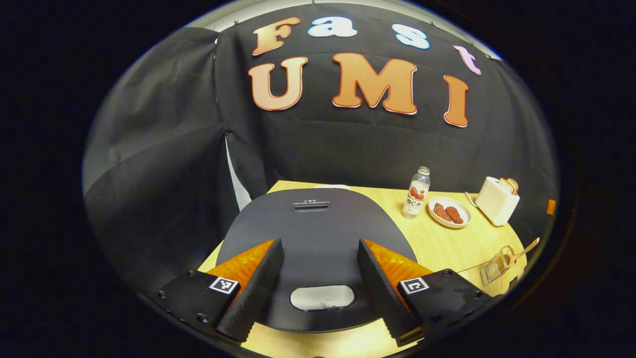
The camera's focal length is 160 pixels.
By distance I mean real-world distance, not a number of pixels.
distance the spot at (x=444, y=178) to the spot at (x=204, y=245): 1430 millimetres.
the spot at (x=204, y=203) z distance from camera: 721 millimetres.
range to the spot at (x=280, y=127): 724 millimetres.
nearest pick (the spot at (x=267, y=153), the spot at (x=403, y=163)): The spot at (x=403, y=163).
